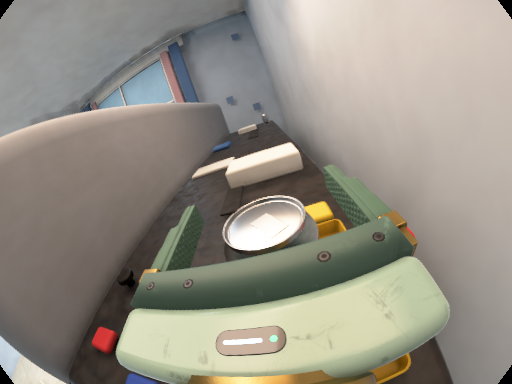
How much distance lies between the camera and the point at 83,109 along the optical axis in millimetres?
2237

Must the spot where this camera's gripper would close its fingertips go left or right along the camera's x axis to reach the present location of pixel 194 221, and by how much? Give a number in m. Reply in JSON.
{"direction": "left", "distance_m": 0.053}

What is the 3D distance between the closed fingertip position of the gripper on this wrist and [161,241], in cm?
37.7

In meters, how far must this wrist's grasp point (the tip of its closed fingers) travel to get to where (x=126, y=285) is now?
0.367

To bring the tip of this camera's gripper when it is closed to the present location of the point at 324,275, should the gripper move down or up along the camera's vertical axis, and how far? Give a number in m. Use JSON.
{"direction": "down", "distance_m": 0.021}

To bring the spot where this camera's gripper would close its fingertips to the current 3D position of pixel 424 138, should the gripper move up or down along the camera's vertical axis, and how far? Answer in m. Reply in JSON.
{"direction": "up", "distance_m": 0.121}

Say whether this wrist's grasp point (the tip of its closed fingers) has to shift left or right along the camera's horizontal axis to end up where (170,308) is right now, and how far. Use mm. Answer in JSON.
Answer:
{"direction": "left", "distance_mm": 35}

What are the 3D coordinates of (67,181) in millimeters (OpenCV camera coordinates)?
(-426, -24, 266)

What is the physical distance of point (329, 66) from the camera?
1.981 ft

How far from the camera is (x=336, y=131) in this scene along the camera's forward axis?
2.736 ft

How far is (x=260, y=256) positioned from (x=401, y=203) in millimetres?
577

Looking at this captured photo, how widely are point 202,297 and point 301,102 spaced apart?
150.9 centimetres

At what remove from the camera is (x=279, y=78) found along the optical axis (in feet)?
5.984

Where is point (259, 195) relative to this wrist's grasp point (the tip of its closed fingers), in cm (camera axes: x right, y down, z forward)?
(0.5, 0.5, 31.5)

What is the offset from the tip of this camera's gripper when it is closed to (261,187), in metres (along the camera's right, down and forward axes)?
(0.011, -0.016, 0.353)

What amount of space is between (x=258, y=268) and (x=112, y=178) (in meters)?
0.547

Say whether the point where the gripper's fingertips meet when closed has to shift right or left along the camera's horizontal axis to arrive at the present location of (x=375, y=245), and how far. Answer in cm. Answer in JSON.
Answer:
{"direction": "right", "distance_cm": 3.6}

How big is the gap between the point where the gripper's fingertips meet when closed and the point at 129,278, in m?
0.319

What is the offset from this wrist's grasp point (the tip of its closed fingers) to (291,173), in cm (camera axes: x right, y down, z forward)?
(9.8, -5.7, 37.2)

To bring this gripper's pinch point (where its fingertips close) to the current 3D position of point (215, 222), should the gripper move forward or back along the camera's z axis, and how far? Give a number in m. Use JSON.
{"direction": "forward", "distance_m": 0.266}
